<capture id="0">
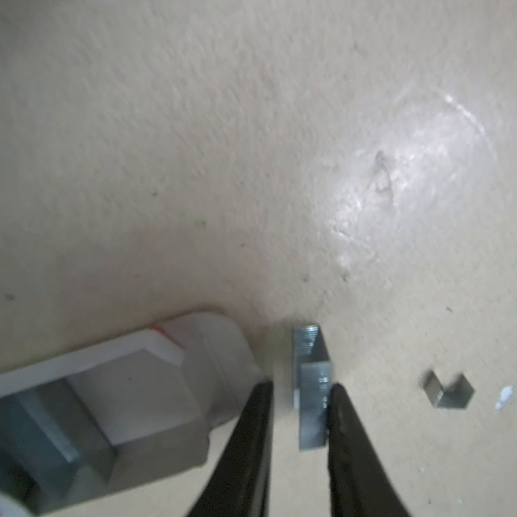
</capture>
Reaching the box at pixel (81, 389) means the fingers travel 6 cm left, 1 cm up and 0 cm back.
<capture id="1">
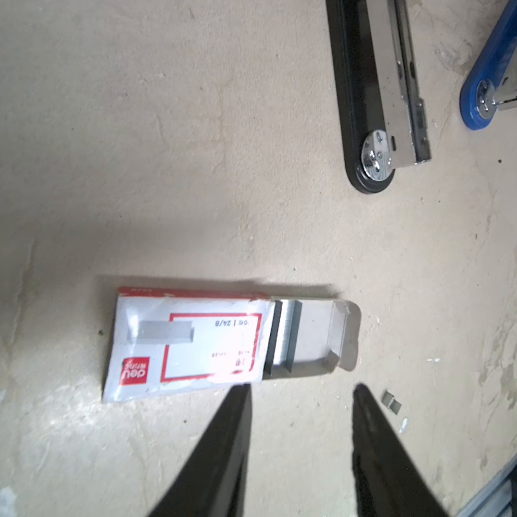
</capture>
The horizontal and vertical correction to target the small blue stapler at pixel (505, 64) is 16 cm right and 8 cm up.
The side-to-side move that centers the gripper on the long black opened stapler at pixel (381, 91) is 5 cm right.
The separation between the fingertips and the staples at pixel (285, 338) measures 8 cm.
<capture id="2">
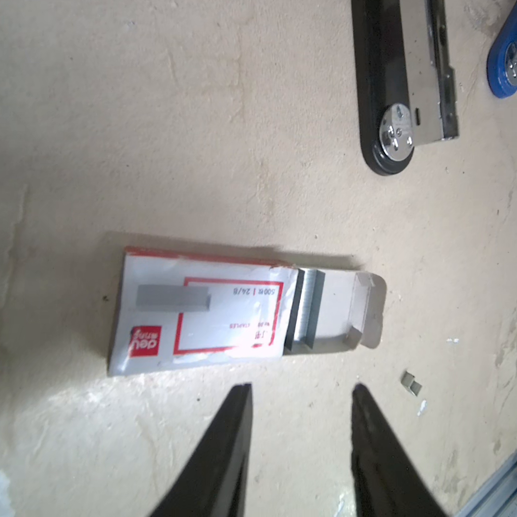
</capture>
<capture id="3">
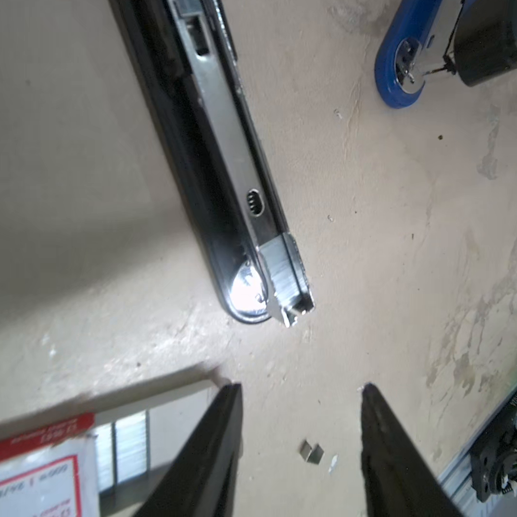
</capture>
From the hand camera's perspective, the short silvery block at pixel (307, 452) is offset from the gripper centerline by 12 cm down.
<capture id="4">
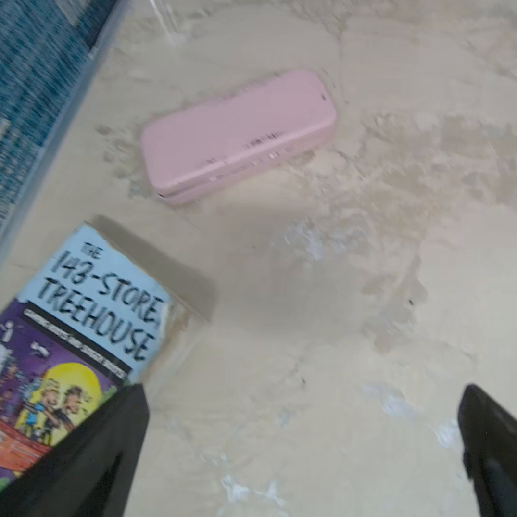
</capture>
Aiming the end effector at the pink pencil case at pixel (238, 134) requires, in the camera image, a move up.
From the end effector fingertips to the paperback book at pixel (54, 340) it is 21 cm.
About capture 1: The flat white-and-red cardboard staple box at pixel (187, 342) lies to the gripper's left.
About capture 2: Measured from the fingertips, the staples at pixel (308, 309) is 7 cm away.
